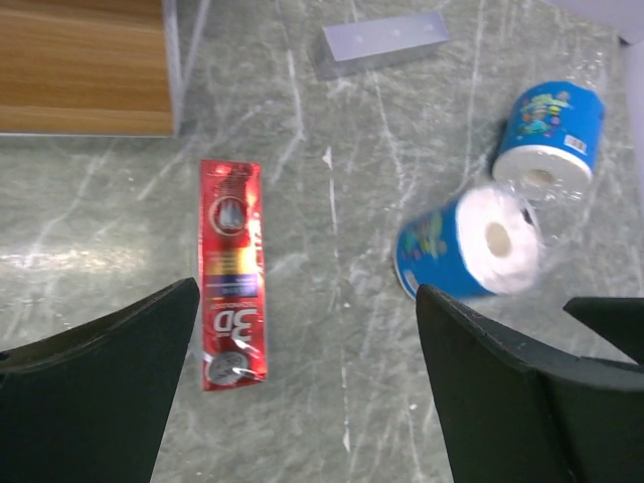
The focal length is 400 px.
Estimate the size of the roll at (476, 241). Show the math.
Real size ≈ 14.9 cm
Edges: (394, 250), (539, 235)
Size in the image = sqrt((539 - 394)^2 + (250 - 235)^2) = 146 px
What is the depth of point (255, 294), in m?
0.347
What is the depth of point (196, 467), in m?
0.347
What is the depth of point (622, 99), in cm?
68.9
